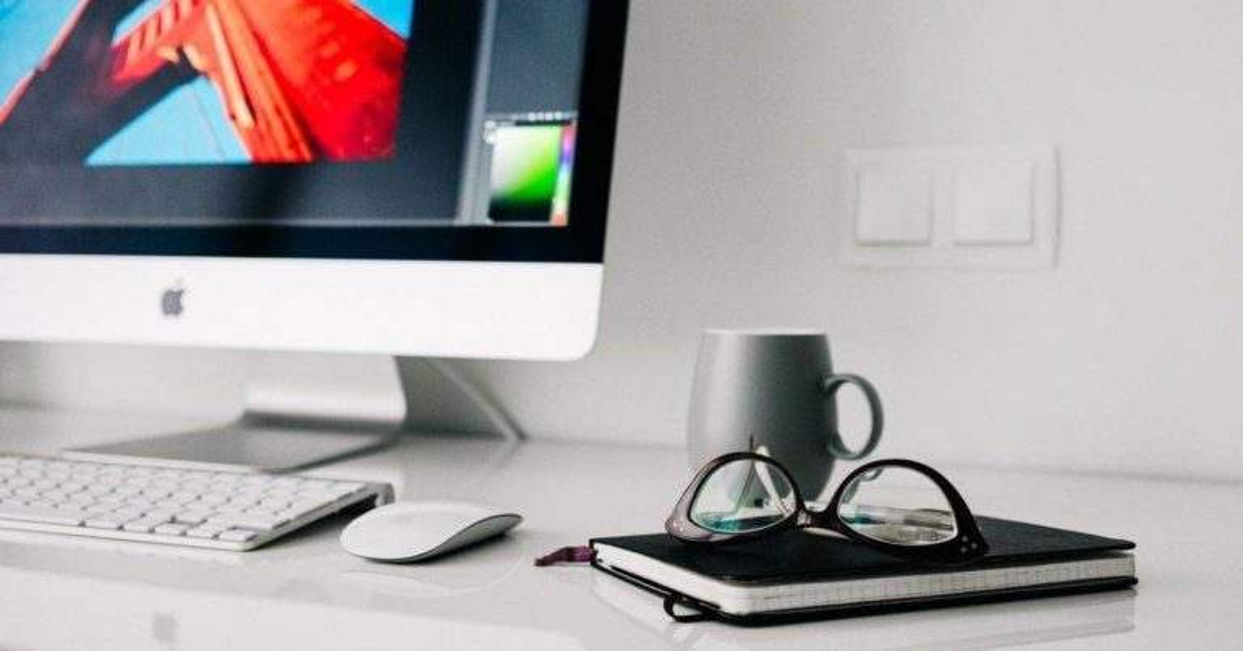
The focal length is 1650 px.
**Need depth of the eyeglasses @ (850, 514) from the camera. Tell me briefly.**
The camera is separated from the eyeglasses @ (850, 514) by 0.766 m.

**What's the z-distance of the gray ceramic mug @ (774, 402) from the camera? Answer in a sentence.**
Relative to the camera, the gray ceramic mug @ (774, 402) sits at a depth of 0.953 m.

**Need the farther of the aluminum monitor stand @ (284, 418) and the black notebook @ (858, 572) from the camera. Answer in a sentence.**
Between the aluminum monitor stand @ (284, 418) and the black notebook @ (858, 572), the more distant from the lens is the aluminum monitor stand.

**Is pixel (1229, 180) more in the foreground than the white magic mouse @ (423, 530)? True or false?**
false

